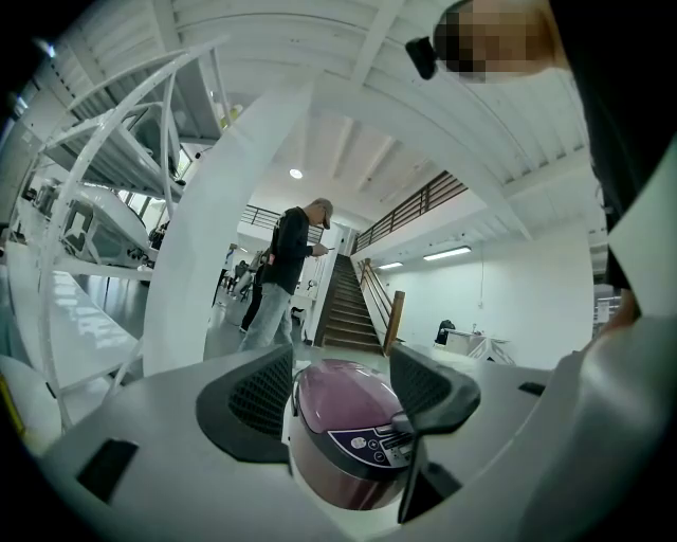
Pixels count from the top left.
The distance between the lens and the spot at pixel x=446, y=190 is 2.64m.
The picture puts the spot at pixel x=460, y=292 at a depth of 2.92m.
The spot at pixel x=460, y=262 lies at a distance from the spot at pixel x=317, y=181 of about 6.19m.
